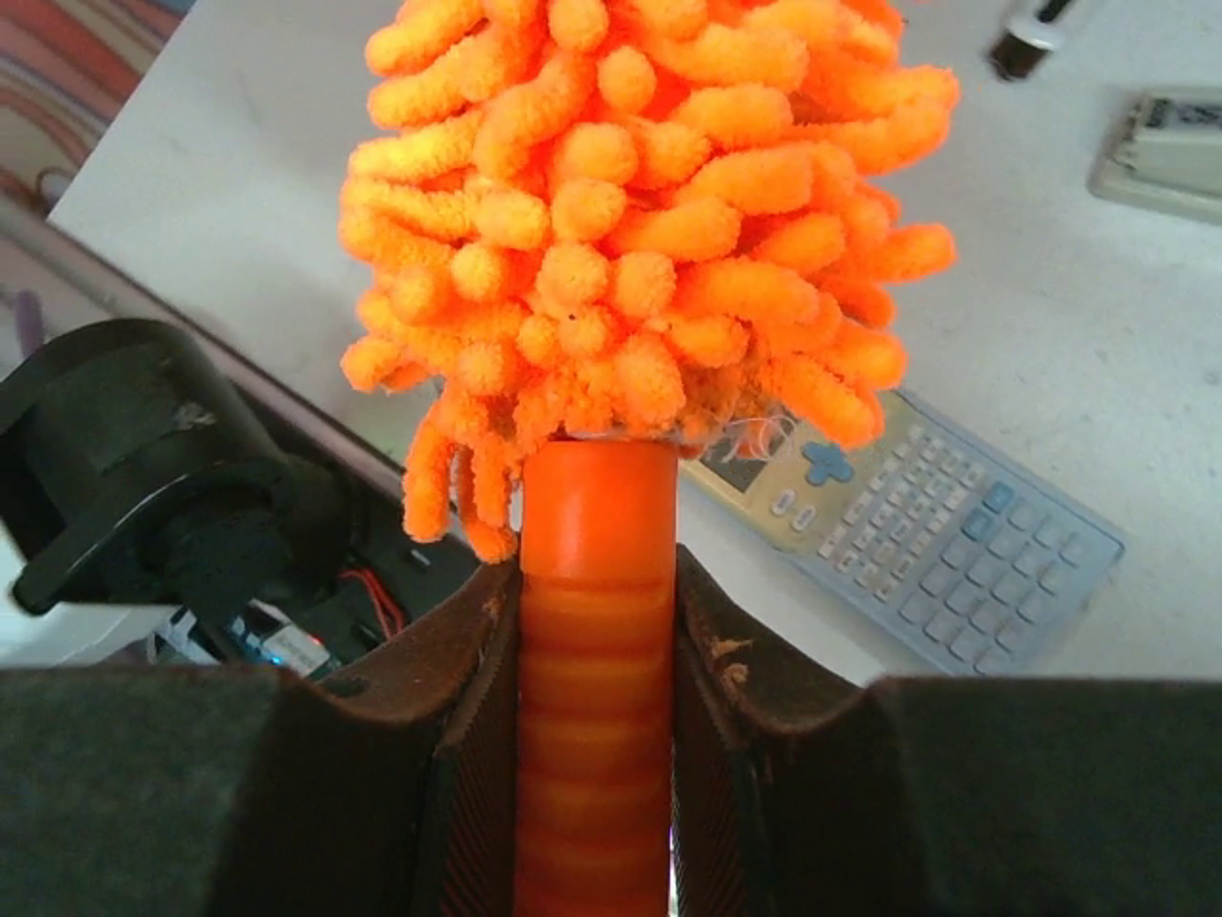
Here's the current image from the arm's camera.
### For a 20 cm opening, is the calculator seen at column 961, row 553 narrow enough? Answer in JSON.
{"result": true}

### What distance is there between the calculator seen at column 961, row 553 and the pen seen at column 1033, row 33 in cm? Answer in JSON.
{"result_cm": 22.4}

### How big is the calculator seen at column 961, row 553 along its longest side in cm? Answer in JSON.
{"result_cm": 12.5}

